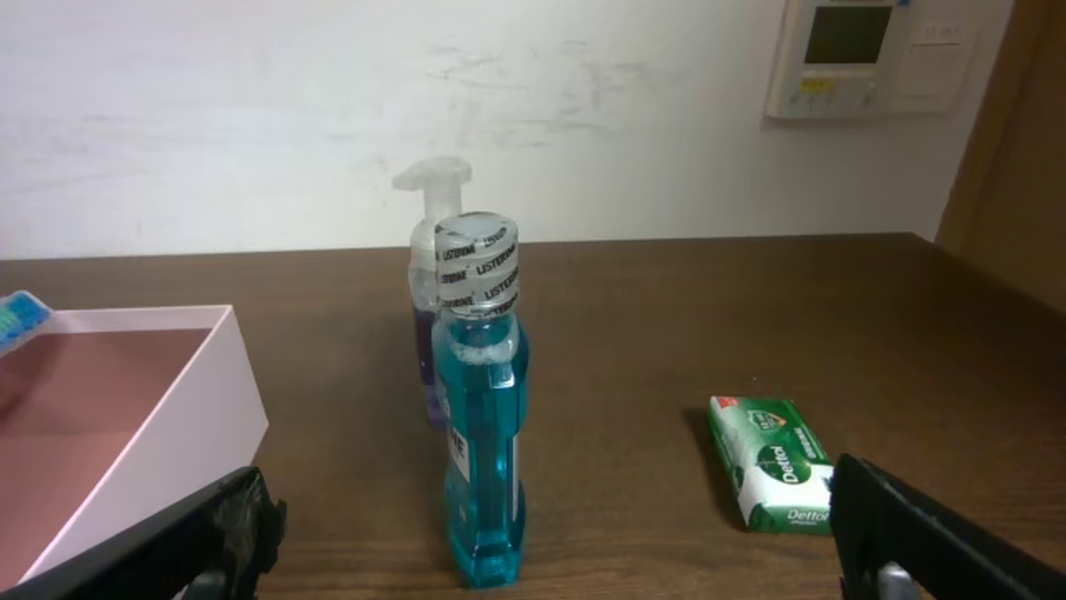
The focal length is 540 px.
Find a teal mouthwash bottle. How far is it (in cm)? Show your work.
Location: (478, 335)
Endpoints: (441, 403), (525, 396)
Size in pixels = √((525 - 441)² + (403 - 396)²) = 84 px
Actual size ≈ 3.4 cm
Distance from the camera = focal length × actual size / size in pixels = 540 × 3.4 / 84 = 21.9 cm
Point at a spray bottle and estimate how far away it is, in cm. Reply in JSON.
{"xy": [438, 175], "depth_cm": 52.2}
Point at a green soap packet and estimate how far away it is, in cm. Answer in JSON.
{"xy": [778, 465], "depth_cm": 28.9}
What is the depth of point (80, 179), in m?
0.557
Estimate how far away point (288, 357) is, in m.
0.431
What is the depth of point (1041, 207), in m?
0.576
